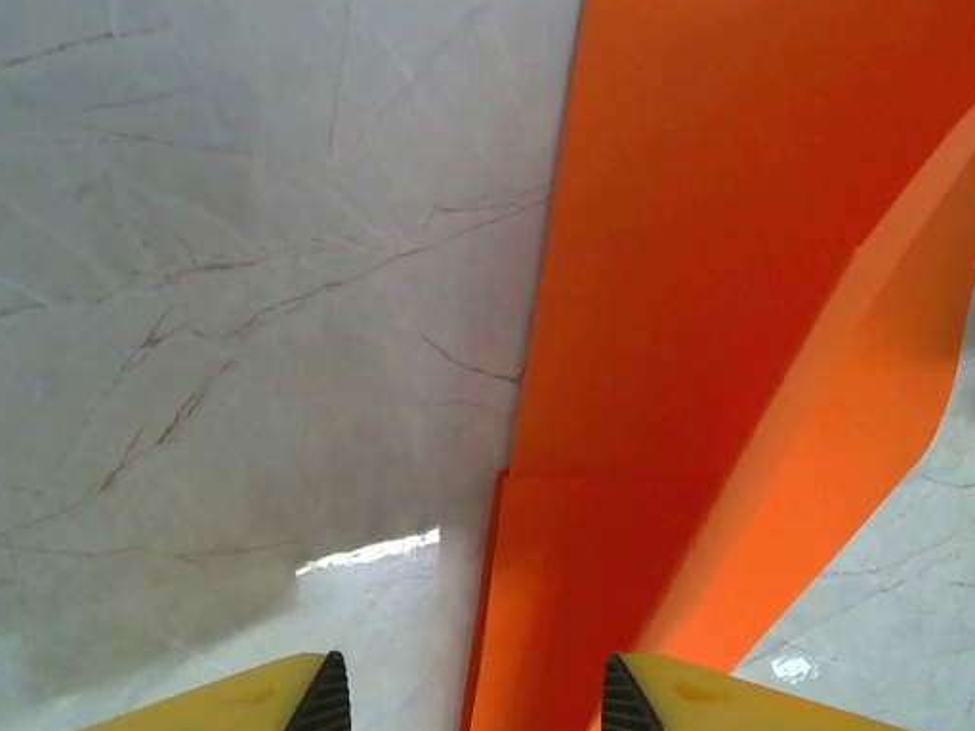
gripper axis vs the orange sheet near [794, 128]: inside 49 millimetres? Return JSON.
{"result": false}

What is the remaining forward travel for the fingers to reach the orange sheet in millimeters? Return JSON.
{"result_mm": 56}

